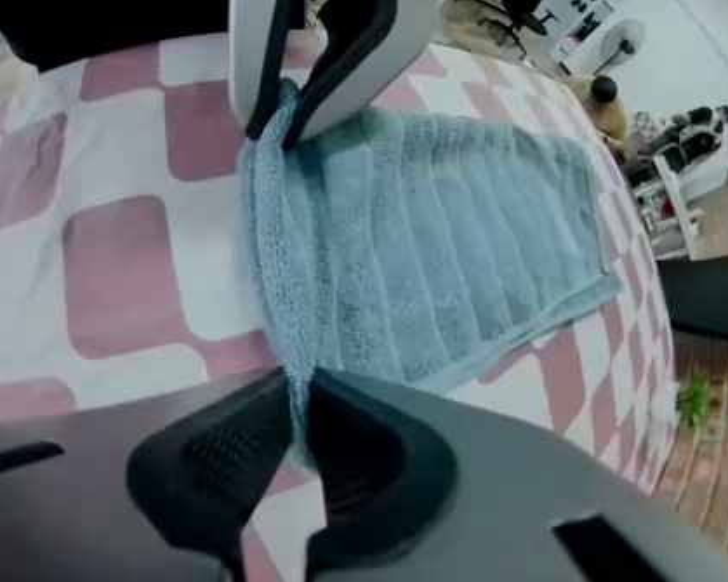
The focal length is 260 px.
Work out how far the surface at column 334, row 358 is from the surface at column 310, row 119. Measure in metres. 0.111 m
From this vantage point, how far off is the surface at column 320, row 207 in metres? 0.131 m
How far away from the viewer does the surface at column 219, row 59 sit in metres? 0.120 m
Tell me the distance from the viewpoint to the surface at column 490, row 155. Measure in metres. 0.187 m
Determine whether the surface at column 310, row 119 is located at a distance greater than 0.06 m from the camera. Yes
